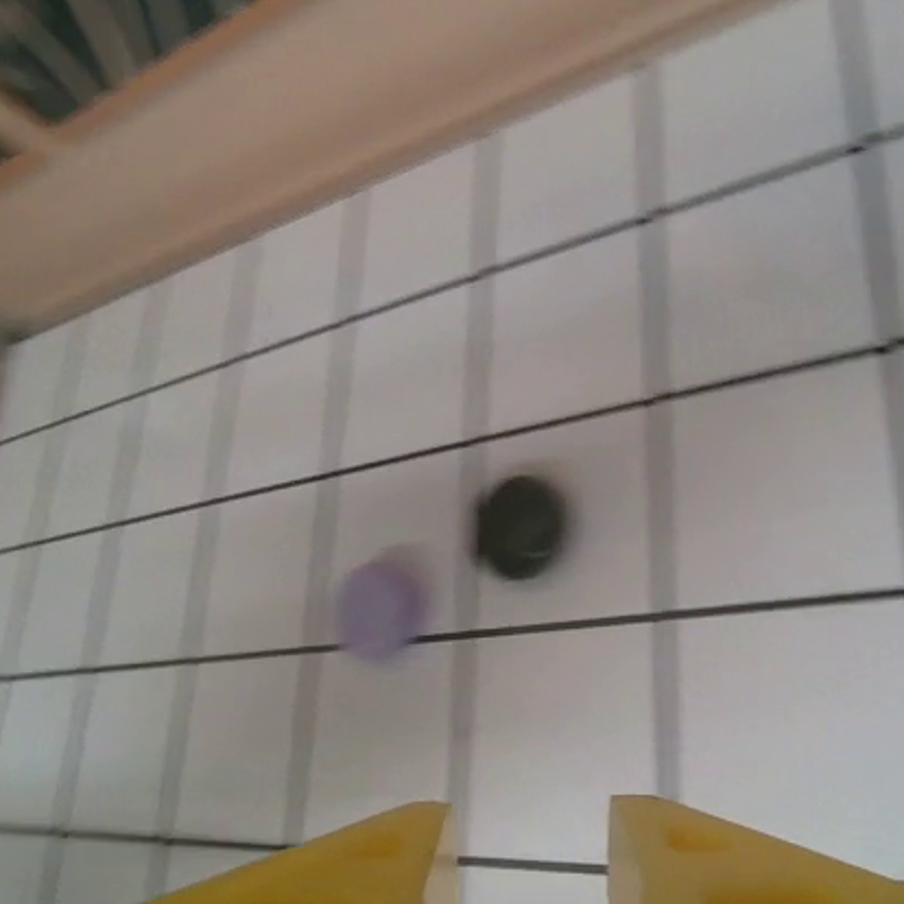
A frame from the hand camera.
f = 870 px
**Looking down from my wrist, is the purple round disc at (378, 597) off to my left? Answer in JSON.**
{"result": true}

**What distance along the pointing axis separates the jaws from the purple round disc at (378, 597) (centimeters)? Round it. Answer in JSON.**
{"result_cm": 29}

